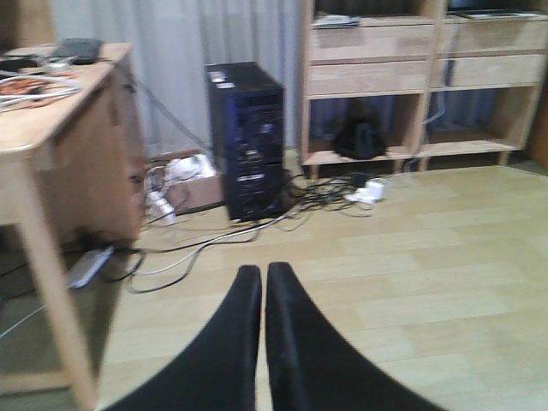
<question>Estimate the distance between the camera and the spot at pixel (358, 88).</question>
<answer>Its depth is about 1.99 meters.</answer>
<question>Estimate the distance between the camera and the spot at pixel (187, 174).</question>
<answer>Its depth is about 1.96 meters.</answer>
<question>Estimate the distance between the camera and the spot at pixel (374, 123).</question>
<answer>Its depth is about 2.35 meters.</answer>
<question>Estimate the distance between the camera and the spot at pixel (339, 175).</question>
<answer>Its depth is about 2.25 meters.</answer>
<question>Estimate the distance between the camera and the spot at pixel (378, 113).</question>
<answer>Its depth is about 2.40 meters.</answer>
